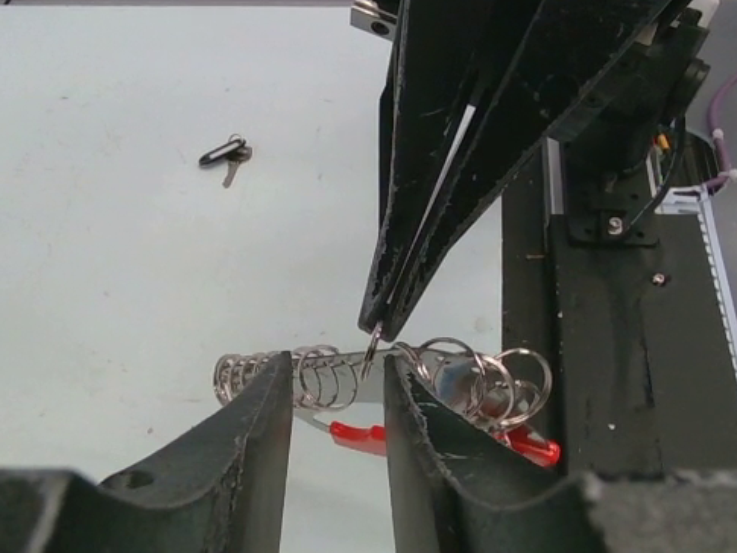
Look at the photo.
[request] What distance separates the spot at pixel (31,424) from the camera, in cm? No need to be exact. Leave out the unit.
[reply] 42
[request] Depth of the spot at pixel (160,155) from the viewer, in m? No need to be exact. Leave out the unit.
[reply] 0.57
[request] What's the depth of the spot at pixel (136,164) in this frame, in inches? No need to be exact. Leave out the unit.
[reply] 22
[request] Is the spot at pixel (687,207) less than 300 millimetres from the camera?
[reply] No
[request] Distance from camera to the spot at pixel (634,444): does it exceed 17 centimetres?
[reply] Yes
